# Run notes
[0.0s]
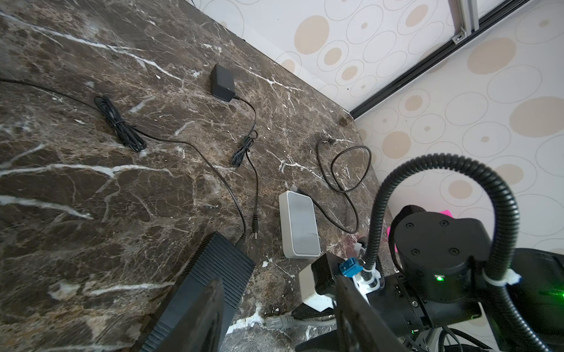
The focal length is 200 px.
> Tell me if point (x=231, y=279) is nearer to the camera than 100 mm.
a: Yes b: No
b
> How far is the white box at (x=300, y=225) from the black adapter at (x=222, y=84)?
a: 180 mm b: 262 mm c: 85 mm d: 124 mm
b
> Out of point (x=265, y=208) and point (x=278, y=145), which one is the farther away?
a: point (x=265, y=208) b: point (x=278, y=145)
b
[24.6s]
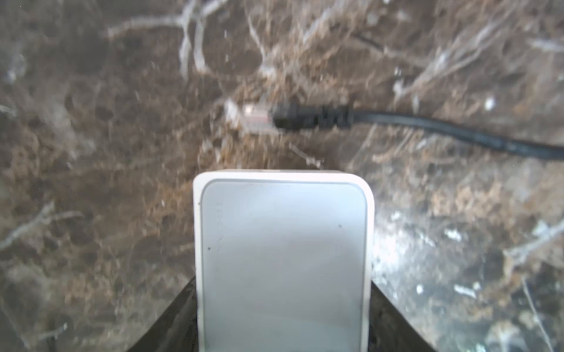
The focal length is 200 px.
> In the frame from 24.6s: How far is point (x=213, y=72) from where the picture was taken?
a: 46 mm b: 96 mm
b
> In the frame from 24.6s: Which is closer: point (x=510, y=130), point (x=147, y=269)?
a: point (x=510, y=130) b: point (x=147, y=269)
a
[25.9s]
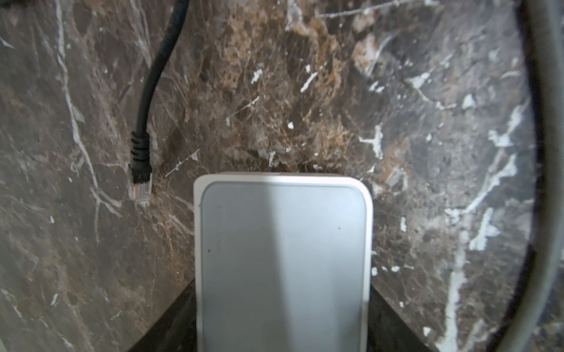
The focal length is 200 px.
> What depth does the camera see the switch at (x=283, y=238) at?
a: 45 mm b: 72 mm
b
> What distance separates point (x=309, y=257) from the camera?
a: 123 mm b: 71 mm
b
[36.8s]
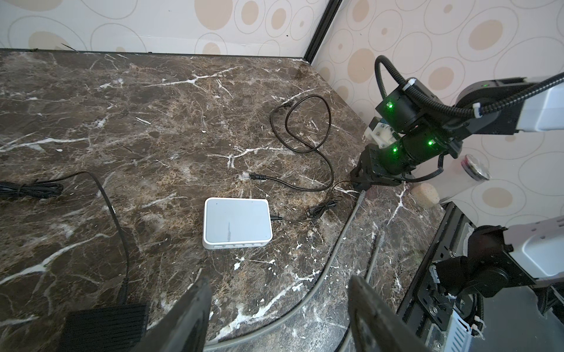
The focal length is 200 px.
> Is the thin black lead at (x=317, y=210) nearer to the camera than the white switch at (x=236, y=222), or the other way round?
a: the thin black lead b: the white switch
b
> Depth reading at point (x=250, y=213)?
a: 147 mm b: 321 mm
b
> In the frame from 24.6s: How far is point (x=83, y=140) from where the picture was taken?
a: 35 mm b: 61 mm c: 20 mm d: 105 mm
d
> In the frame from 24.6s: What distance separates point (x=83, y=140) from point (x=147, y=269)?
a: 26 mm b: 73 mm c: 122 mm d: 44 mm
b
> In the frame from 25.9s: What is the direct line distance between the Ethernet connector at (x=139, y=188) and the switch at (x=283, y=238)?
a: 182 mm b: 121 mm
b
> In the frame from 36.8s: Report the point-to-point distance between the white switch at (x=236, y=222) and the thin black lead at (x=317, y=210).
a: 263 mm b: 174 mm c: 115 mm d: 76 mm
b
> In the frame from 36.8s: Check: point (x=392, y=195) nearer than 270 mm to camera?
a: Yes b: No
b
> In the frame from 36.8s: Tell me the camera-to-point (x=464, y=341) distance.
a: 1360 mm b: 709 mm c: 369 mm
c
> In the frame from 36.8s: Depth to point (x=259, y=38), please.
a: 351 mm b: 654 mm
b
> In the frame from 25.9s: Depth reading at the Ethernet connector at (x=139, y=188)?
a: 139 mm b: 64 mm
a
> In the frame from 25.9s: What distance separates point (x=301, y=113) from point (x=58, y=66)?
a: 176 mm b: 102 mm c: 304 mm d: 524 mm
a
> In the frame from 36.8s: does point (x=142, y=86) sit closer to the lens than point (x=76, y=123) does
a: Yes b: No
b
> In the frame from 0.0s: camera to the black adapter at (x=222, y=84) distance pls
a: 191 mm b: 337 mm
b
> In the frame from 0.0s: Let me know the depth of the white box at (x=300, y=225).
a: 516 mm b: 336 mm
b
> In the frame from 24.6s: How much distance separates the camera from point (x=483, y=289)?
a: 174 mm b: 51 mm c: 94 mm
c
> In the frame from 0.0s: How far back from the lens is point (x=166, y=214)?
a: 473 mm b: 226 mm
b
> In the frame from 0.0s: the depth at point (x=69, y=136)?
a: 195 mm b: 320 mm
a
